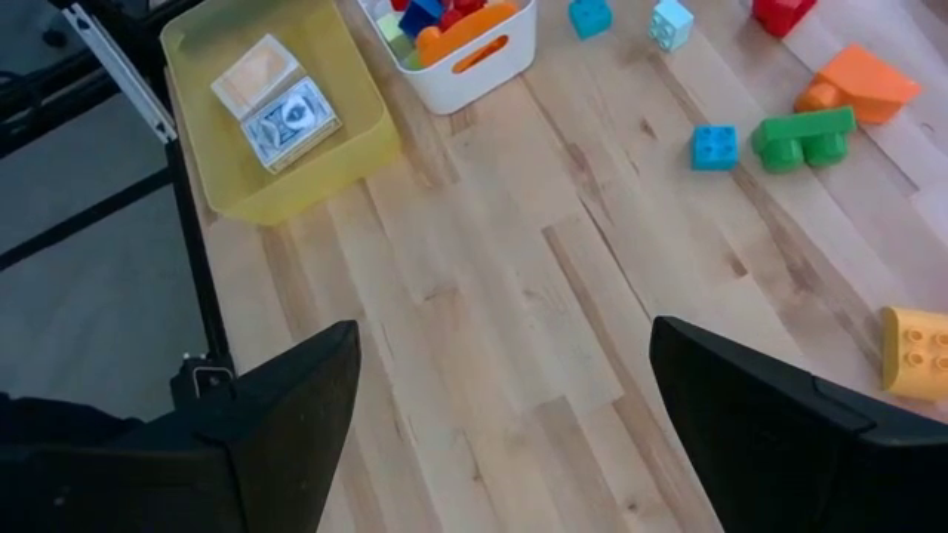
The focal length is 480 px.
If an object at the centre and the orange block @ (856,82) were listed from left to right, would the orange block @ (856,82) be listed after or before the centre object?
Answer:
After
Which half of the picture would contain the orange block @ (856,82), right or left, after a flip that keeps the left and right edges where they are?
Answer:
Right
